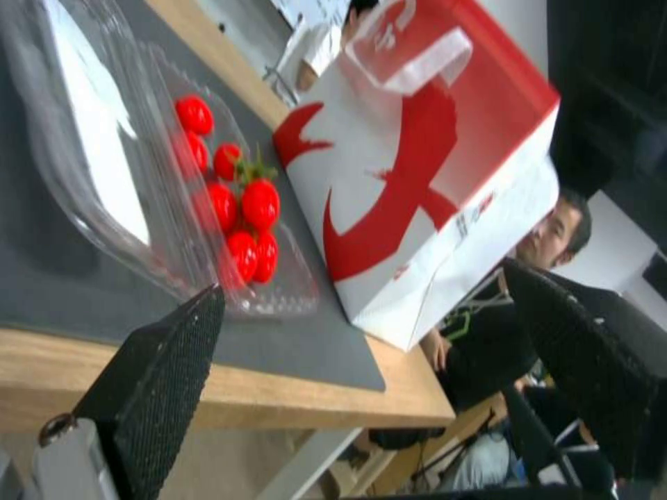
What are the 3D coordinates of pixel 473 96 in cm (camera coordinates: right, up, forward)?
(15.5, 13.0, 37.4)

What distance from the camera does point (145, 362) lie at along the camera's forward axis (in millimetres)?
78

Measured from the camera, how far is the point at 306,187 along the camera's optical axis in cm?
48.1

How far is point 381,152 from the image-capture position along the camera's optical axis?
0.422m

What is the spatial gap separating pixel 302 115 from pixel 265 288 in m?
0.316

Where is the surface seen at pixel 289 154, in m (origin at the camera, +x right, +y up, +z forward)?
(-0.068, 0.113, 0.518)

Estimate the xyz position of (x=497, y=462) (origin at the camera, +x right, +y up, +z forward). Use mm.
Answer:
(901, -866, 1860)

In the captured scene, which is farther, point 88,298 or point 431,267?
point 431,267

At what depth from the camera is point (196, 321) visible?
0.322 feet

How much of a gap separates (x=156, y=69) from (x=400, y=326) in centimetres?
37.8

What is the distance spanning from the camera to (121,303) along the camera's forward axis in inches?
6.34

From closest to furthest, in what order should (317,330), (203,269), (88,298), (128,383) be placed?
(128,383) < (88,298) < (203,269) < (317,330)

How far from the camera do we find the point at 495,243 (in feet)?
1.546

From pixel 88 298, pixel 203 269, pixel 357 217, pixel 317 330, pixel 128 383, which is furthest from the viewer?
pixel 357 217

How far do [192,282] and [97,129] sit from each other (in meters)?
0.084

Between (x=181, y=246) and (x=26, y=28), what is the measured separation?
117 millimetres

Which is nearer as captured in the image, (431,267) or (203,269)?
(203,269)

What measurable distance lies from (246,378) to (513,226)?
404 mm

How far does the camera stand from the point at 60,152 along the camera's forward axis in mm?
158

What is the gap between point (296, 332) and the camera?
287 millimetres

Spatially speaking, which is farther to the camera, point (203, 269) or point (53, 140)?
point (203, 269)

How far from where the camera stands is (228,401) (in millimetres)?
187

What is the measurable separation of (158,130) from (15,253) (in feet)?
0.417
